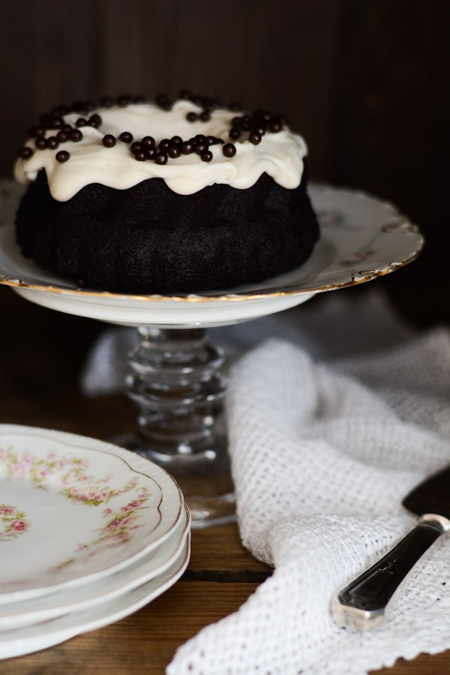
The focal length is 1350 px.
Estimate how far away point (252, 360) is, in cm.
88.6
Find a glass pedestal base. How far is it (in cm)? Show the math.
Position in the image: (183, 417)
Opposite edges: (160, 328), (210, 525)
Size in pixels = √((210 - 160)² + (525 - 328)²) = 203 px
Actual size ≈ 12.9 cm
Distance = focal length × actual size / size in pixels = 1350 × 12.9 / 203 = 85.8 cm
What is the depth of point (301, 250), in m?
0.806
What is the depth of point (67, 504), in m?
0.728
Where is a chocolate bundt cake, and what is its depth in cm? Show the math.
Position in the image: (163, 196)
Opposite edges: (26, 191), (310, 202)
Size in pixels = √((310 - 26)² + (202 - 191)²) = 284 px
Actual size ≈ 16.1 cm
Distance = focal length × actual size / size in pixels = 1350 × 16.1 / 284 = 76.5 cm
